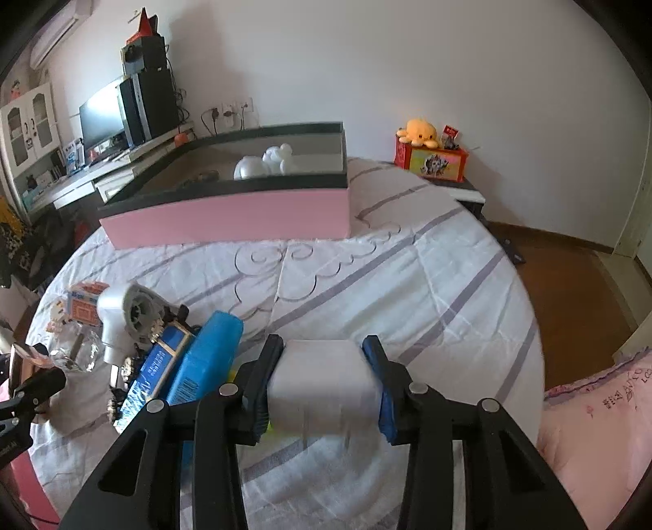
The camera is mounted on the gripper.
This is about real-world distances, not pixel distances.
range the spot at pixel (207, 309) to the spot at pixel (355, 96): 1214mm
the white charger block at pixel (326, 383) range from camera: 78mm
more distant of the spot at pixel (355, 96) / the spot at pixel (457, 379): The spot at pixel (355, 96)
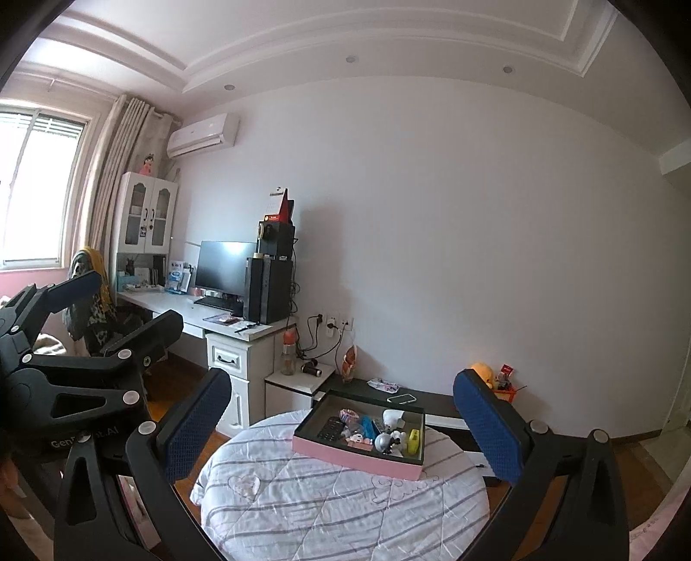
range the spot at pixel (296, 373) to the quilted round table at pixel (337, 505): 1176mm
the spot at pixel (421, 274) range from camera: 1478mm
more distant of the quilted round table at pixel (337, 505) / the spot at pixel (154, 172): The spot at pixel (154, 172)
